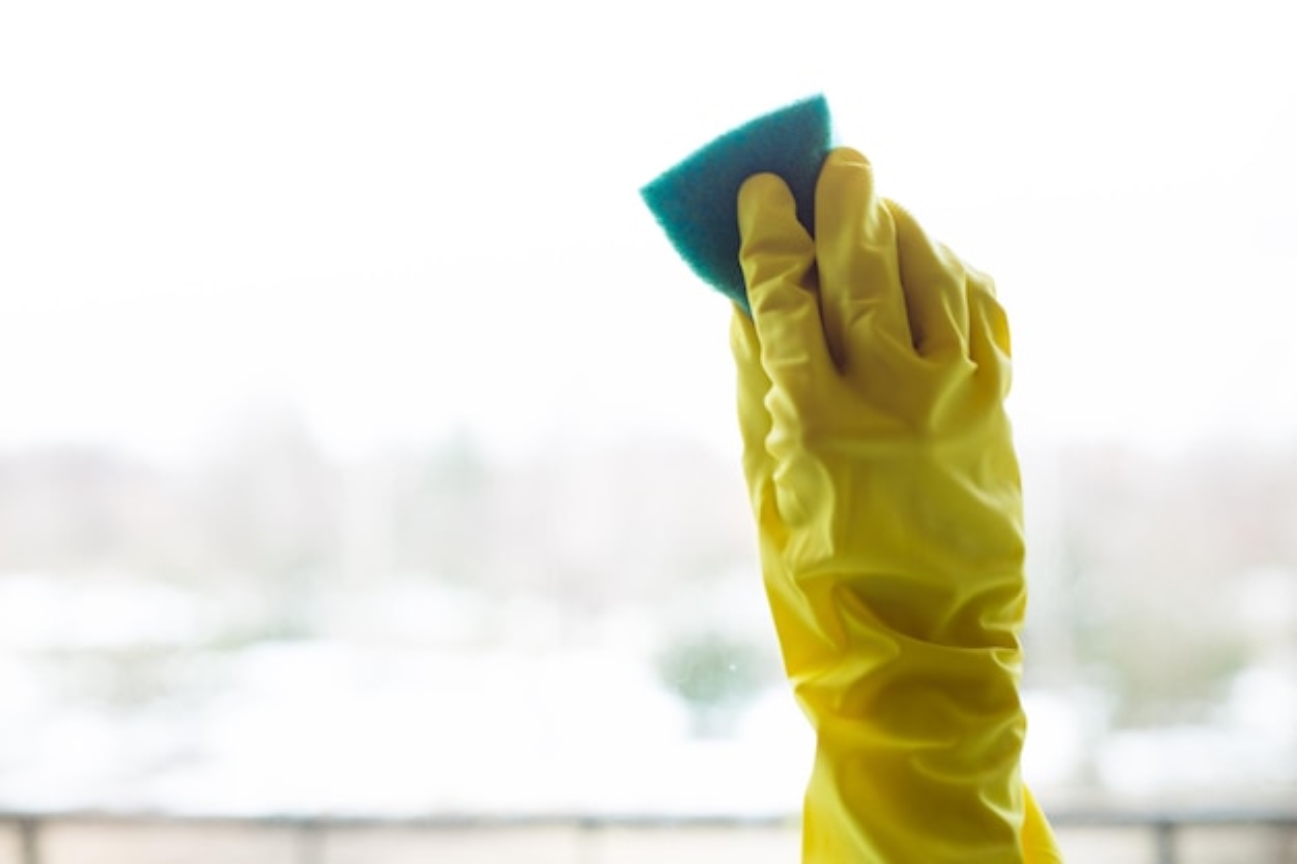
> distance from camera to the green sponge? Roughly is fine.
47 centimetres
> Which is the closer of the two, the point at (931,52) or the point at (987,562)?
The point at (987,562)
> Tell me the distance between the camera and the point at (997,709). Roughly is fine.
47 centimetres
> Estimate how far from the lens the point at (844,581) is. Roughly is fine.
46 centimetres
